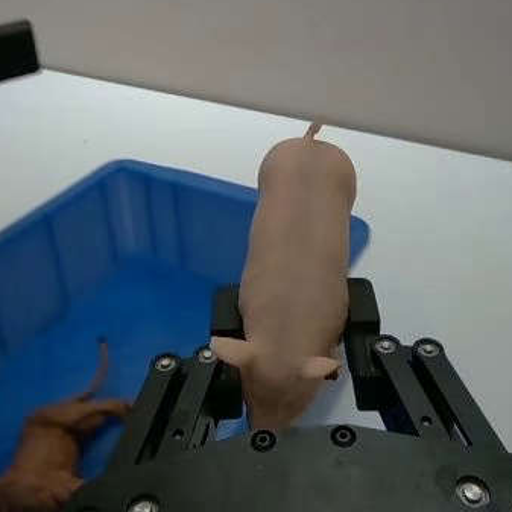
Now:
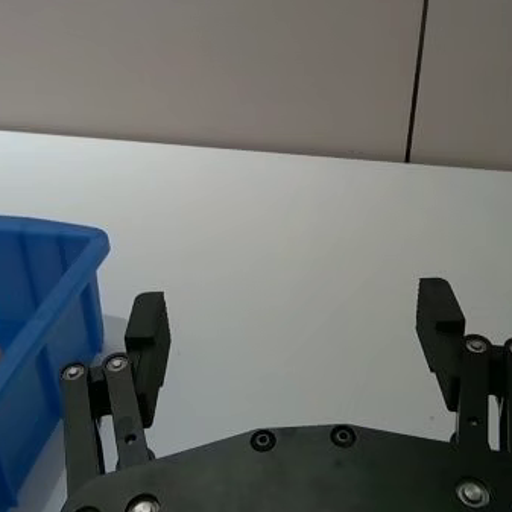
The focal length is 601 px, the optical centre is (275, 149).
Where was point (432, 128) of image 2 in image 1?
out of view
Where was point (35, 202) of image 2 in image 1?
hidden
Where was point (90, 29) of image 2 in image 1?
[338, 16]
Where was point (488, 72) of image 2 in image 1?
out of view
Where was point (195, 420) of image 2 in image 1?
hidden
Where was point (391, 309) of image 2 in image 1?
out of view
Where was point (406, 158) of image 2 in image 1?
out of view
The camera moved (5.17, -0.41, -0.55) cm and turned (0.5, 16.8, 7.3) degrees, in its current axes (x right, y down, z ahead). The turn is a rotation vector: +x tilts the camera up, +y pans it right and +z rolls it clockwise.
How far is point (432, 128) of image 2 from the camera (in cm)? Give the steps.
Match in image 1: out of view, so can't triangulate
Estimated depth ≈ 54.7 cm
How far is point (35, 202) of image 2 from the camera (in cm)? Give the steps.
Match in image 1: hidden, so can't triangulate
Estimated depth ≈ 48.7 cm
